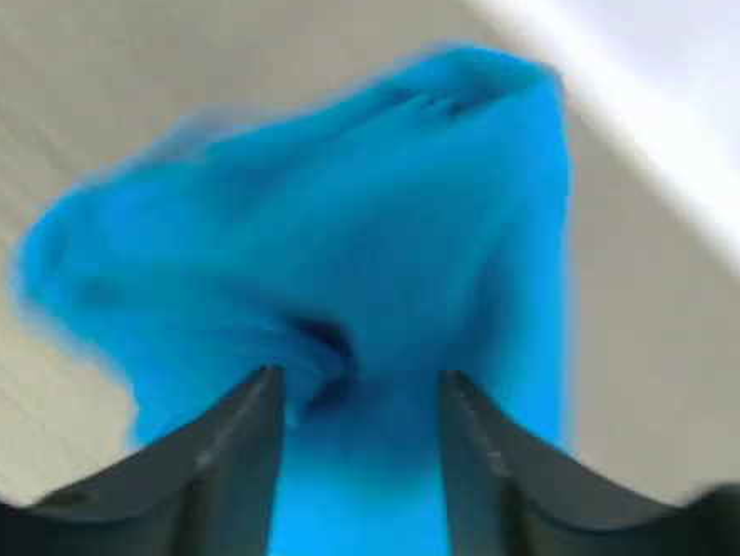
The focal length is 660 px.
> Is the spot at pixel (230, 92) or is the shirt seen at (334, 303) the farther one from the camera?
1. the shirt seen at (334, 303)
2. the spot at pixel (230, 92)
2. the spot at pixel (230, 92)
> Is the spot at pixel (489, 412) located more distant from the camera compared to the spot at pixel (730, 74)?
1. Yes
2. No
2. No
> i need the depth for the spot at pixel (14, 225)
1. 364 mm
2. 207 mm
1. 364 mm
